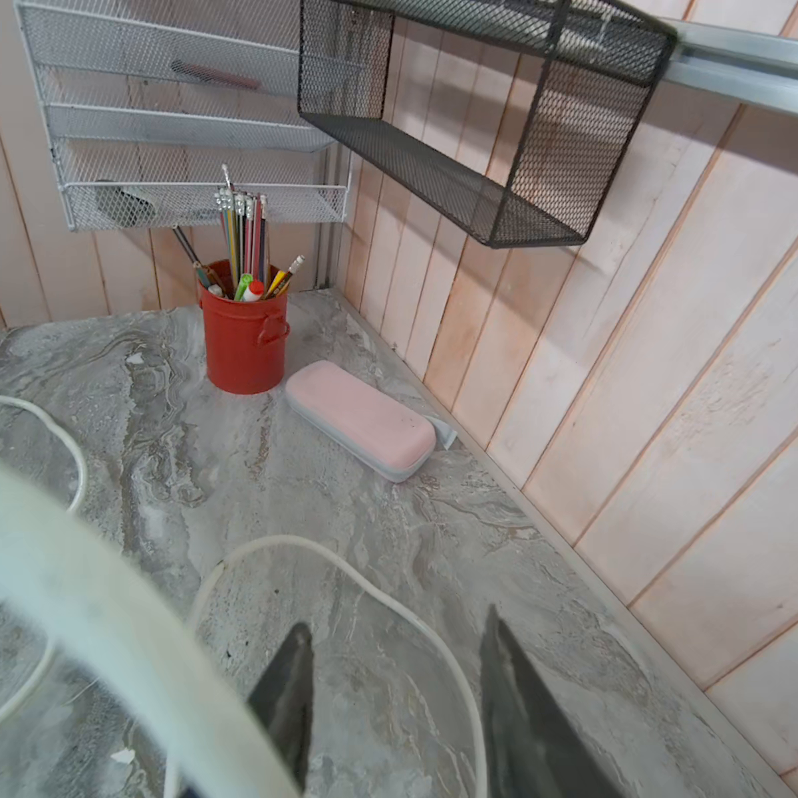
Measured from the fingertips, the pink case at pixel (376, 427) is thirty-seven centimetres away.
